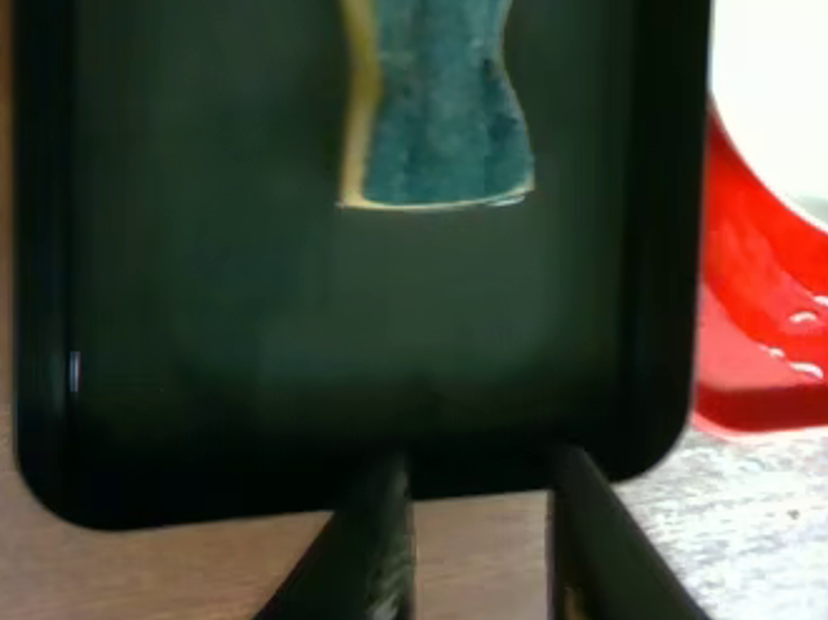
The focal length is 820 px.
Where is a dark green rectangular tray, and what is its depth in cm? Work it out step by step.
Location: (84, 126)
Edge pixels: (16, 139), (701, 139)
Apparent span = 701 - 16 = 685 px
Physical span ~ 18.8 cm
Depth = focal length * physical span / apparent span = 820 * 18.8 / 685 = 22.5 cm
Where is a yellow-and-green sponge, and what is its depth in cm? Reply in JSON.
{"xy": [430, 46], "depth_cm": 22.7}
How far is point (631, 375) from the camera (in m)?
0.278
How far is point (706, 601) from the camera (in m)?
0.307
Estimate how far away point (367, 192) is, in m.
0.228
